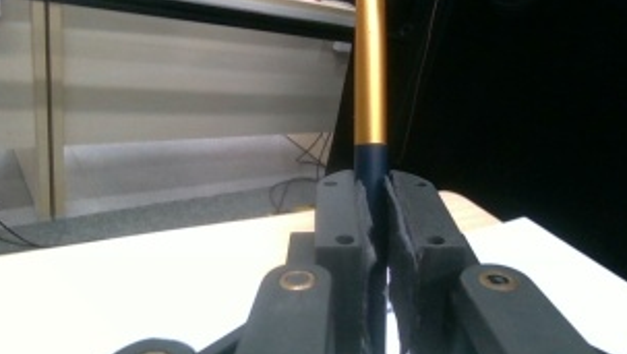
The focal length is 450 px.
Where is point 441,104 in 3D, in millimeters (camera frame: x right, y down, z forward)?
(430, -242, 1487)

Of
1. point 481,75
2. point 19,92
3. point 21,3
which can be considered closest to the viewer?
point 21,3

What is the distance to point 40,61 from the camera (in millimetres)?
1151

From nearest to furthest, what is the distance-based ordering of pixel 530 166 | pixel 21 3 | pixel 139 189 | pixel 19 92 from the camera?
1. pixel 21 3
2. pixel 19 92
3. pixel 530 166
4. pixel 139 189

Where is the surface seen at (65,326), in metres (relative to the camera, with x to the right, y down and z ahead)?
(-0.141, 0.085, 0.258)

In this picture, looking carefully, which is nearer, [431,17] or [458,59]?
[431,17]

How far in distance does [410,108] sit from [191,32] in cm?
70.5

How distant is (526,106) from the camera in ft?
4.086

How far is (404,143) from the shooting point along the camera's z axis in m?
1.439

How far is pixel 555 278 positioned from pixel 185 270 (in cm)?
32.7

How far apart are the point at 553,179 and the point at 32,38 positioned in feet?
4.532

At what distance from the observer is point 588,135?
110.6cm

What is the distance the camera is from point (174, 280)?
316mm

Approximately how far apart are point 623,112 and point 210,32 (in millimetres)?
1154

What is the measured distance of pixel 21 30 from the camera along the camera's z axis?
109.0 cm

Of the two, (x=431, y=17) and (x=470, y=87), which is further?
(x=470, y=87)

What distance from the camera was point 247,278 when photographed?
334 mm

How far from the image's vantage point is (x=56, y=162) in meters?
1.309

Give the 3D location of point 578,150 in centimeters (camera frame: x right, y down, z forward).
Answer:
(68.5, -7.0, 113.1)

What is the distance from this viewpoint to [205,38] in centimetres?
140.4

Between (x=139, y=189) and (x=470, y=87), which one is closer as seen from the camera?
(x=470, y=87)

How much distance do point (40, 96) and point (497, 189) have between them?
130.3cm

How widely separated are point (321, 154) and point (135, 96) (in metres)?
1.018
